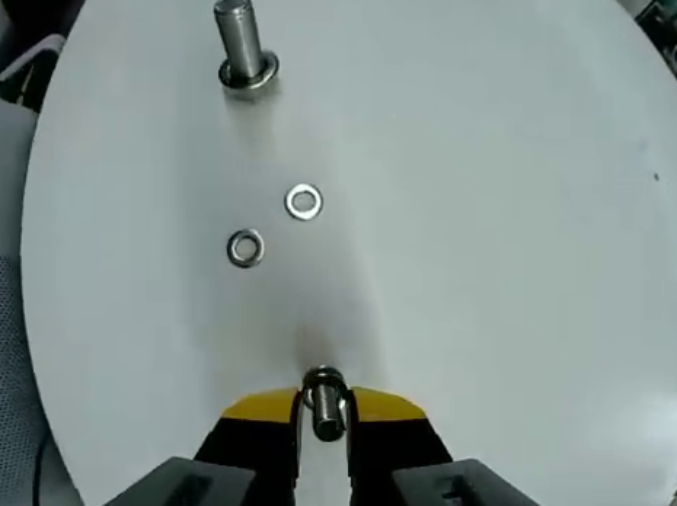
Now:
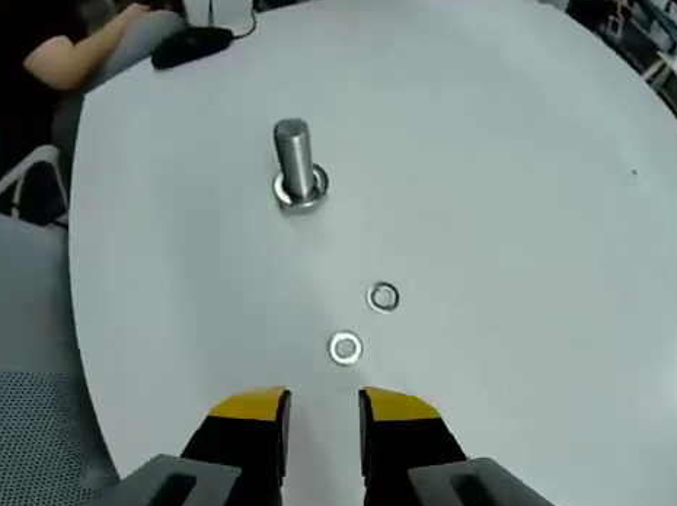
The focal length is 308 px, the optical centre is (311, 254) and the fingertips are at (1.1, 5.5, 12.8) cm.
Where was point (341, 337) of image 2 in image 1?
[244, 236]
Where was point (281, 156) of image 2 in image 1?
[222, 31]
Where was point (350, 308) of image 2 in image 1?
[262, 206]
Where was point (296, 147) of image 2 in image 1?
[237, 22]
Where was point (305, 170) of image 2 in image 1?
[249, 50]
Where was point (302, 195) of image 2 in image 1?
[245, 76]
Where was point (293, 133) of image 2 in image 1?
[233, 6]
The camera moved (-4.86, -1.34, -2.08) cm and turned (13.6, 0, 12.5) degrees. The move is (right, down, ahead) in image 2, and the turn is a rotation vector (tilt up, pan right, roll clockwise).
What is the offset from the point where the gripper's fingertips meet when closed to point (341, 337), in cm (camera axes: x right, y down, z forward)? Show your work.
In image 1: (244, 236)
Lens distortion: small
Without the rotation = (244, 236) rotated by (-13.6, 0, -12.5) degrees = (248, 325)
Parallax in x = 248 − 341 = -93 px
Pixels from centre = 248 − 311 = -63 px
Depth = (focal length × move right − pixels from centre × move ahead) ÷ parallax = (308 × (-4.86) − (-63) × (-2.08)) ÷ (-93) = (-1496.88 − 131.04) ÷ (-93) = -1627.92 ÷ (-93) = 17.5 cm
Right of the camera ≈ 1.7 cm
Down from the camera ≈ 4.9 cm
Offset = (right, down, depth) − fingertips = (1.7, 4.9, 17.5) − (1.1, 5.5, 12.8) = (0.6, -0.6, 4.7) cm
Between the fingers? no
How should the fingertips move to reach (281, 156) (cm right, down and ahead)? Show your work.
In image 1: (222, 31)
Lens distortion: too large to triangulate
Estimated depth ≈ 16.6 cm
Right of the camera ≈ -1.7 cm
Down from the camera ≈ -5.5 cm
Offset = (right, down, depth) − fingertips = (-1.7, -5.5, 16.6) − (1.1, 5.5, 12.8) = (-2.8, -11.0, 3.8) cm
Between the fingers? no
